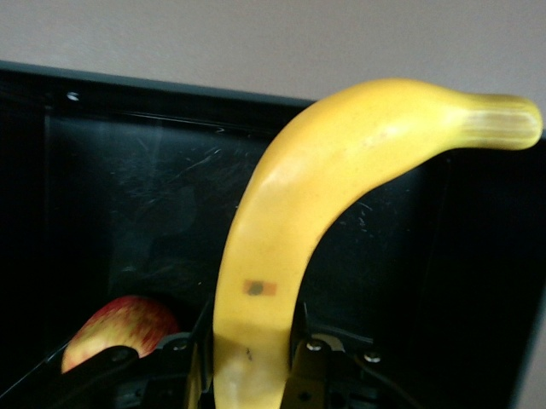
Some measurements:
Depth reading at the banana seen at <341, 163>, in centimeters?
11.0 cm
Check whether the distance from the camera to the box floor seen at <129, 196> is below 50 cm.
yep
What's the spatial distance between pixel <432, 200> and the box floor seen at <129, 196>, in centimeters?
22.5 cm
Give me the depth of pixel <310, 354>. Give it in centimeters.
11.4 cm
Determine whether pixel <280, 233> is positioned farther from the camera than pixel <406, 20>.
nope
How far does the camera sit from pixel <95, 319>, in centimeters?
21.9 cm
How far from the camera would you say pixel <432, 200> is, in centimeters?
23.7 cm
